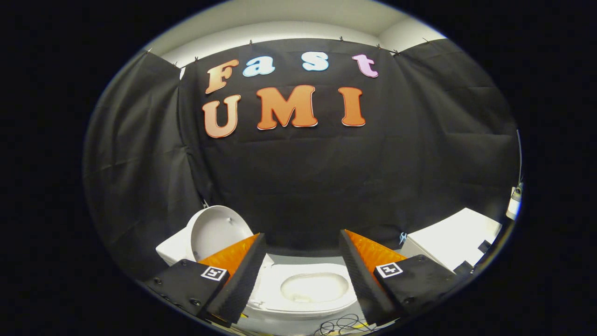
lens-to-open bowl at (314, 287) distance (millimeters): 514
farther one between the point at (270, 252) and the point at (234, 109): point at (270, 252)
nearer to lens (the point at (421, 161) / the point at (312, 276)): point at (312, 276)
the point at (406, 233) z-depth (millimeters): 1087
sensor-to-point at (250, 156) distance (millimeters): 1013
